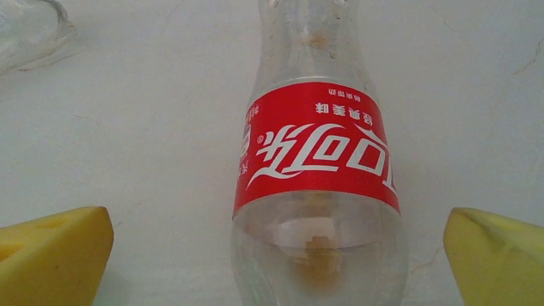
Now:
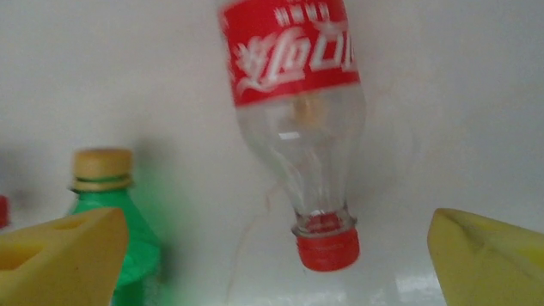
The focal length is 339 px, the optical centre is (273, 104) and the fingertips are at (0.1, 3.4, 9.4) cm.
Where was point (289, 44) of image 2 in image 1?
[324, 135]
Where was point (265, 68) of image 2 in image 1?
[290, 155]
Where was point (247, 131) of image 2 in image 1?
[244, 238]
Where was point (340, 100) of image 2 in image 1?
[378, 220]
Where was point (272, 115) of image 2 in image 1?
[284, 214]
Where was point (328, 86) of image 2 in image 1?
[364, 193]
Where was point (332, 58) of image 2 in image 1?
[371, 166]
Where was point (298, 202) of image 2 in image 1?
out of view
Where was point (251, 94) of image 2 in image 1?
[265, 180]
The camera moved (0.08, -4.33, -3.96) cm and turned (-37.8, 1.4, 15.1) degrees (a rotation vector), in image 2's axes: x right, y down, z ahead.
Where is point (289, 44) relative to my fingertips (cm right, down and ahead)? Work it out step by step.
Match in image 1: (324, 135)
Lens distortion: small
With the camera's turn undone = (324, 135) rotated by (37.8, -1.4, -15.1) degrees = (298, -127)
Shift in y = -127 - 44 = -171 px
Pixels from centre = -127 - 104 = -231 px
Depth = (focal length * move down - pixels from centre * move ahead) / shift = (339 * (-4.33) - (-231) * (-3.96)) / (-171) = (-1467.87 - 914.76) / (-171) = -2382.63 / (-171) = 13.9 cm
Right of the camera = (x - centre x) * depth / focal length = (289 - 273) * 13.9 / 339 = 0.7 cm
Down from the camera = (y - centre y) * depth / focal length = (44 - 104) * 13.9 / 339 = -2.5 cm
Offset = (right, down, depth) - fingertips = (0.7, -2.5, 13.9) - (0.1, 3.4, 9.4) = (0.6, -5.9, 4.5) cm
If I closed now, would that point be between the fingertips? no
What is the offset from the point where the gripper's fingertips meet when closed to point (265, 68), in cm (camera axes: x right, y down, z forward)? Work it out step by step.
Match in image 1: (290, 155)
Lens distortion: small
With the camera's turn undone = (290, 155) rotated by (37.8, -1.4, -15.1) degrees = (264, -89)
Shift in y = -89 - 68 = -157 px
Pixels from centre = -89 - 104 = -193 px
Depth = (focal length * move down - pixels from centre * move ahead) / shift = (339 * (-4.33) - (-193) * (-3.96)) / (-157) = (-1467.87 - 764.28) / (-157) = -2232.15 / (-157) = 14.2 cm
Right of the camera = (x - centre x) * depth / focal length = (265 - 273) * 14.2 / 339 = -0.3 cm
Down from the camera = (y - centre y) * depth / focal length = (68 - 104) * 14.2 / 339 = -1.5 cm
Offset = (right, down, depth) - fingertips = (-0.3, -1.5, 14.2) - (0.1, 3.4, 9.4) = (-0.4, -4.9, 4.8) cm
If I closed now, would that point be between the fingertips? no
